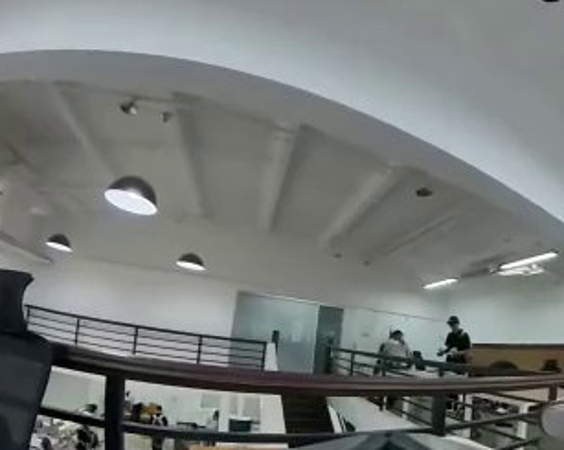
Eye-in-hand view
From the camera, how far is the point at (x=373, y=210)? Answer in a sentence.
It's 4.95 m away.
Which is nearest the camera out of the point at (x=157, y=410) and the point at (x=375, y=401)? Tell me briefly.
Closer: the point at (x=375, y=401)
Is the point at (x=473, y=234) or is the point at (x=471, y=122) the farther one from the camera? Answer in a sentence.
The point at (x=473, y=234) lies farther out.
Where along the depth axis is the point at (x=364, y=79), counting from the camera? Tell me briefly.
About 1.44 m from the camera.
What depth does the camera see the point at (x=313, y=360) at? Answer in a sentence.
The point at (x=313, y=360) sits about 6.64 m away.
